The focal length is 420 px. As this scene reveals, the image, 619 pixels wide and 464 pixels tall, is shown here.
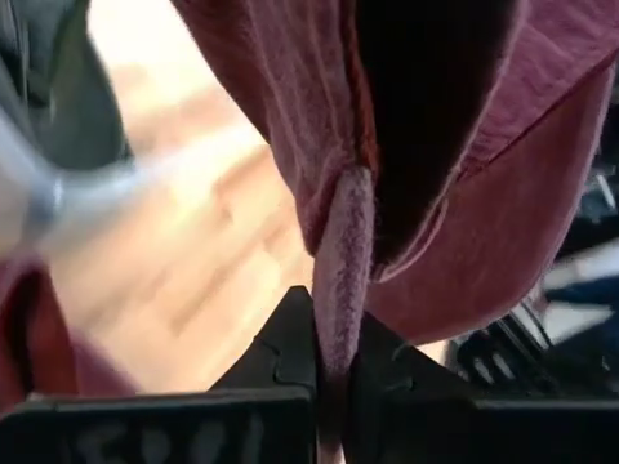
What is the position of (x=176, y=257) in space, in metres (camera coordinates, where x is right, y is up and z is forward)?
(-0.133, -0.025, 0.407)

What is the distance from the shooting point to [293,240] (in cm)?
53.5

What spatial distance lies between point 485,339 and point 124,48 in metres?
0.747

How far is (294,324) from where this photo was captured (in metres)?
0.084

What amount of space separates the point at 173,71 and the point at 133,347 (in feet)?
1.165

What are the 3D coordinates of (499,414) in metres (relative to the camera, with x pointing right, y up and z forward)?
(0.017, -0.016, 0.037)

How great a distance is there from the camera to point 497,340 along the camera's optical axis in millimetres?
778

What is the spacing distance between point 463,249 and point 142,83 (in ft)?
1.479

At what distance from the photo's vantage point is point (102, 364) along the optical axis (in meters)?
0.308

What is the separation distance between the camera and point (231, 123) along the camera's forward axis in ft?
1.822

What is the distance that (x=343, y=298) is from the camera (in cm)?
7.5

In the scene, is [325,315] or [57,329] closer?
[325,315]

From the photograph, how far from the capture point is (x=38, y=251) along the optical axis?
1.058 ft

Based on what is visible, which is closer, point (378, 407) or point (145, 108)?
point (378, 407)

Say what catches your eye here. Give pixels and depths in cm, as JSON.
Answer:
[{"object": "maroon cap", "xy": [337, 303], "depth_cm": 7.6}]

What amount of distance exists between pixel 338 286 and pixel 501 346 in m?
0.809

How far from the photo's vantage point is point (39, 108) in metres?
0.303

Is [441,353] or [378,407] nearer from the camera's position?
[378,407]
